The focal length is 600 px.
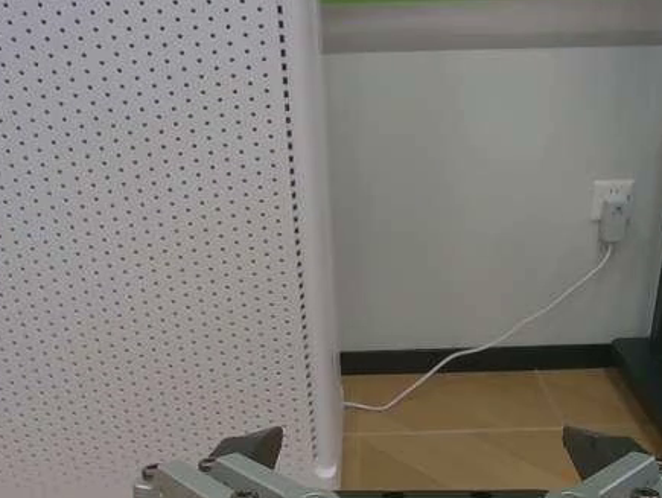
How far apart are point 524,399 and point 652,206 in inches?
19.27

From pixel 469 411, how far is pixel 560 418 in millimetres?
184

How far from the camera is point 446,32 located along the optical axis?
114.4 centimetres

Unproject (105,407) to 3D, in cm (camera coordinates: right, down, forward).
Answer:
(-29.2, 20.7, 79.9)

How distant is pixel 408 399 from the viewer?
1.25 metres

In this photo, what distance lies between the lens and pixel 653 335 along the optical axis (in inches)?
46.73

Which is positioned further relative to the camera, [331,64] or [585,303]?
[585,303]

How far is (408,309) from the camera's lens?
1.32 meters

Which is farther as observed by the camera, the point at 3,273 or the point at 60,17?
the point at 3,273

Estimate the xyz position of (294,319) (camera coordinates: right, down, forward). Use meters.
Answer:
(-0.044, 0.088, 0.749)

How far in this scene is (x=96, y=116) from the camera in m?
0.69

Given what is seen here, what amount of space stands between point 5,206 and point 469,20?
84.0 cm

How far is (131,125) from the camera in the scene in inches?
27.12

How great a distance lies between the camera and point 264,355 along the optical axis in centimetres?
76.5

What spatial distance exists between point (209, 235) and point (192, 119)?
0.13 metres

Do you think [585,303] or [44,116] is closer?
[44,116]

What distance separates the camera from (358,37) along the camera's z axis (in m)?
1.16
